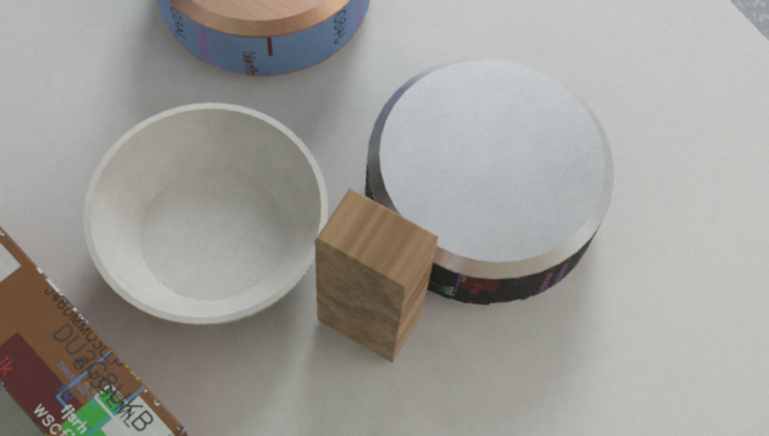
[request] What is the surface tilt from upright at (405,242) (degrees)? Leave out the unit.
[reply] 90
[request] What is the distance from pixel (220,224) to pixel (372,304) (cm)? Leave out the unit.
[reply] 8.0
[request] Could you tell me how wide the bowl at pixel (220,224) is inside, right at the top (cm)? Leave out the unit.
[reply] 7.8
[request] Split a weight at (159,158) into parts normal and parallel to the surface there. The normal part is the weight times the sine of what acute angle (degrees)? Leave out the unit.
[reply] 39
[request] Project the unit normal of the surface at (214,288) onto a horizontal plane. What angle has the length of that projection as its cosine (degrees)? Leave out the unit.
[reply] 90
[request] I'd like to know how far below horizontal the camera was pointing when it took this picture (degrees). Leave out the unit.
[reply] 66
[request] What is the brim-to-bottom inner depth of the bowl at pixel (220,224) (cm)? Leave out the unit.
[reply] 2.1
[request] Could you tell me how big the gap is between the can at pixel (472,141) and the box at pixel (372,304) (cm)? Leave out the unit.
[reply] 0.8
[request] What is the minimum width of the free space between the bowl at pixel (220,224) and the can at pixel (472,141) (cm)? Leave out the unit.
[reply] 1.4
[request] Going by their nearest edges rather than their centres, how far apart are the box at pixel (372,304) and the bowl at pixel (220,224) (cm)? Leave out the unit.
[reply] 0.7
